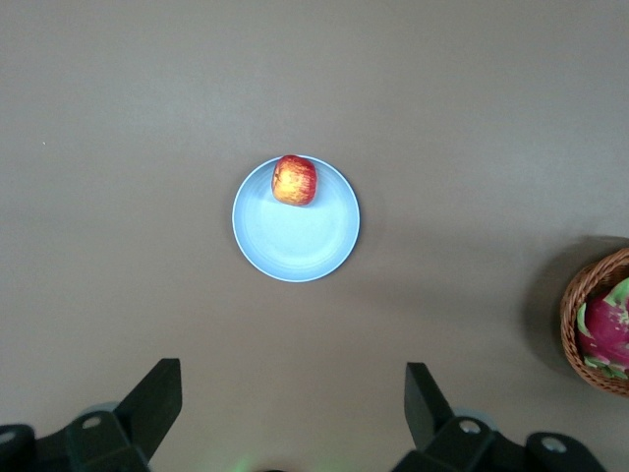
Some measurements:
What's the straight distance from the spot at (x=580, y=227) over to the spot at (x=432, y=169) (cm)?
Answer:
Roughly 26 cm in a straight line.
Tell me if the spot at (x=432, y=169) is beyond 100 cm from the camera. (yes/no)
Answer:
No.
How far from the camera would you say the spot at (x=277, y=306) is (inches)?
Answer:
That's 26 in.
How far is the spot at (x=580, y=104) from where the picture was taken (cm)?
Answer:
The spot at (x=580, y=104) sits about 58 cm away.
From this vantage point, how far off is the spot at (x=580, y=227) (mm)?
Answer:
Somewhere near 613 mm.
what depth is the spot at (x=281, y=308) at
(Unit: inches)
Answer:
Somewhere near 26 in.
